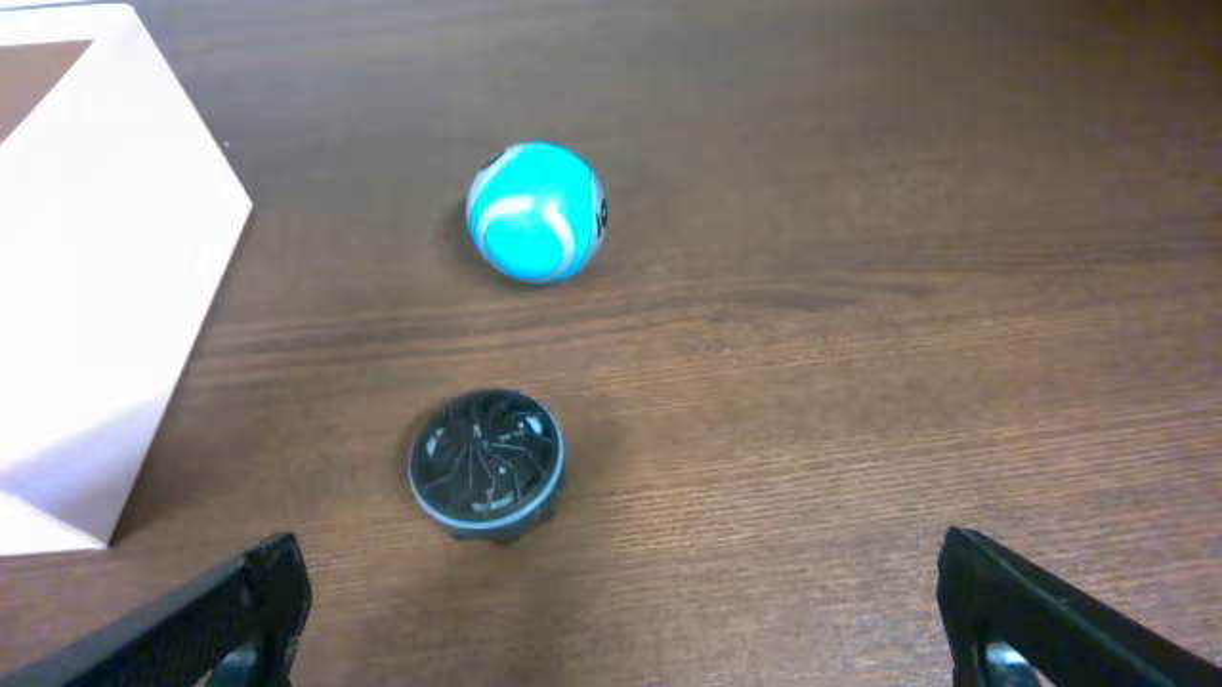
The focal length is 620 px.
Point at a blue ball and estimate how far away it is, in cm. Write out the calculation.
Pixel: (537, 203)
Opposite edges: (488, 164), (587, 262)
Apparent span = sqrt((587 - 488)^2 + (262 - 164)^2) = 139 px
Physical span ≈ 5.7 cm
Depth = focal length * physical span / apparent span = 620 * 5.7 / 139 = 25.4 cm
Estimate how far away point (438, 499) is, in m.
0.200
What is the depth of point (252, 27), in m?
0.465
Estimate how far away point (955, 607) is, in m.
0.088
